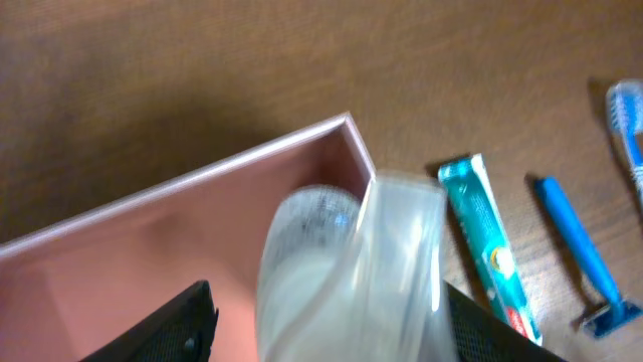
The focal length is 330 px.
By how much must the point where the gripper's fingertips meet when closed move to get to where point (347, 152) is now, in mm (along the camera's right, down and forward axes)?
(12, -48, 61)

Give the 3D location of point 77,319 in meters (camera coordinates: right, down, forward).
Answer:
(-0.155, 0.086, 0.203)

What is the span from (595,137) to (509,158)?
0.07m

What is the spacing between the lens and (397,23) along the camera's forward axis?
0.789ft

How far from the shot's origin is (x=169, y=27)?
0.22m

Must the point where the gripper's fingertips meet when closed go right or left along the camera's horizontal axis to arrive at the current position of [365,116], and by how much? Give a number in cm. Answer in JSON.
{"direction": "right", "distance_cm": 3.0}

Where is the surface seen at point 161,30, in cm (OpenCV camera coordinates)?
(-11.2, -10.5, 22.4)

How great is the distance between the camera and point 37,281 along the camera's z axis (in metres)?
0.20

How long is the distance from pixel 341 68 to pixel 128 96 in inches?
5.77

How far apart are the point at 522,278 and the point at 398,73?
17.2cm

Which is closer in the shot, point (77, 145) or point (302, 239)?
point (302, 239)

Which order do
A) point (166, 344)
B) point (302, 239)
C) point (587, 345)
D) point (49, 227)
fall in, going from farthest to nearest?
point (587, 345) > point (49, 227) > point (302, 239) > point (166, 344)

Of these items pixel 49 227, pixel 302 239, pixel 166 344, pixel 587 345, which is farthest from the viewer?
pixel 587 345

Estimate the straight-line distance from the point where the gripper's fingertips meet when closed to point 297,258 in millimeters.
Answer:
17

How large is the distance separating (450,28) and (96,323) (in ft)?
1.04

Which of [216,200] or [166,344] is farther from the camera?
[216,200]

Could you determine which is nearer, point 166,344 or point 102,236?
point 166,344

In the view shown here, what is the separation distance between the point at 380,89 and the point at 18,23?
24.7 centimetres

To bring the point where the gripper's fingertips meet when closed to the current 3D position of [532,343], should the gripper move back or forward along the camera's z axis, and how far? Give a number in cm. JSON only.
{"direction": "back", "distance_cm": 3.6}

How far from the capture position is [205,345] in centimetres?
8.9

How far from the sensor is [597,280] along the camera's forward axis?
8.74 inches

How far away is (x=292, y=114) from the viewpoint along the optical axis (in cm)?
22.7

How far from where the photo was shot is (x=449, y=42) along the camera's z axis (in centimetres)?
24.3

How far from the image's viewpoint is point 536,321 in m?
0.23

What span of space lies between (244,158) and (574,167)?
0.25 metres

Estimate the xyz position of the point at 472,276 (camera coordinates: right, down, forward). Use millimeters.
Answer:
(105, 66, 229)

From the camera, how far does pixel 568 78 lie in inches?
9.82
